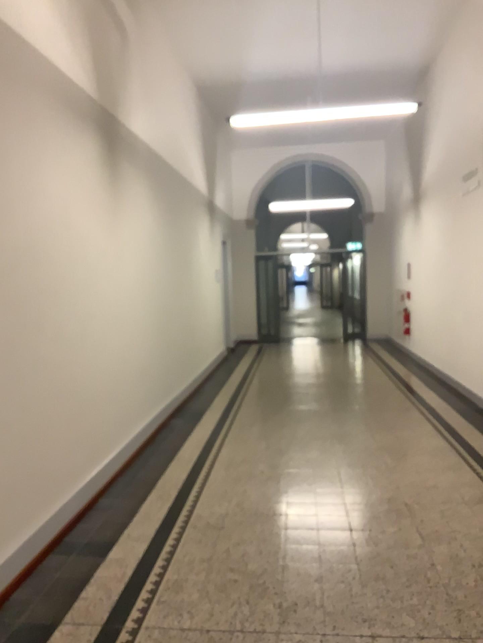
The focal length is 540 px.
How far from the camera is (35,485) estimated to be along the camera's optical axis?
120 inches

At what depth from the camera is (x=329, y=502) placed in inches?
144

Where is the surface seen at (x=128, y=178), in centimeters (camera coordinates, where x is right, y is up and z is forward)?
(-101, 123, 488)

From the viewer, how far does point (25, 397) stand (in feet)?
9.78

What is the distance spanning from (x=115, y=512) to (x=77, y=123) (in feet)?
8.92

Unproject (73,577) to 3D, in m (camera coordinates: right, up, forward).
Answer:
(-0.88, -1.38, 2.82)

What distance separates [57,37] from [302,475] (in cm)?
357

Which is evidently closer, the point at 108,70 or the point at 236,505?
the point at 236,505

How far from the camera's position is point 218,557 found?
118 inches

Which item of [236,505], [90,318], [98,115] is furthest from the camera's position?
[98,115]

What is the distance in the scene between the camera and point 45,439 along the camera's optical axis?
319cm

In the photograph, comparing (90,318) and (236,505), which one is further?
(90,318)

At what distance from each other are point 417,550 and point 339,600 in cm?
68

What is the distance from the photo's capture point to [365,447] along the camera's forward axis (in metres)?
4.77

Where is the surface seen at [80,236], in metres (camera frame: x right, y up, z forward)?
(-1.13, 0.55, 3.81)

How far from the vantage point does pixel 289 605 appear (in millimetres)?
2549

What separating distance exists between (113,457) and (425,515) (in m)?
2.37

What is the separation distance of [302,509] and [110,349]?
1.95 meters

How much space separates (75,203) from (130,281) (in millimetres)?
1279

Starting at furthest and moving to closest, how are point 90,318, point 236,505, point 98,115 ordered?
point 98,115, point 90,318, point 236,505

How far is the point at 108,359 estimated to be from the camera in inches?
170

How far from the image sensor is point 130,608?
2559 mm
